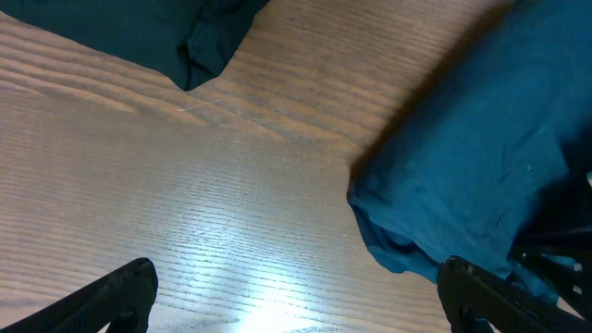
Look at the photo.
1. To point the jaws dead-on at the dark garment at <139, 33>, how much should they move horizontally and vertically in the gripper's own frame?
left: 11.7 centimetres / up: 6.4 centimetres
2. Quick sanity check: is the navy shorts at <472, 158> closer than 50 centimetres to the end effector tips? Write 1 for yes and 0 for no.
1
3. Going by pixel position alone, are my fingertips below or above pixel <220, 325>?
above
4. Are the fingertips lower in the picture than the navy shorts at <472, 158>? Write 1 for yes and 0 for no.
1
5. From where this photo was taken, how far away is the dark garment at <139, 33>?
about 21.9 centimetres
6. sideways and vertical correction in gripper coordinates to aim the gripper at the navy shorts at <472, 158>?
right: 16.5 centimetres / down: 4.5 centimetres
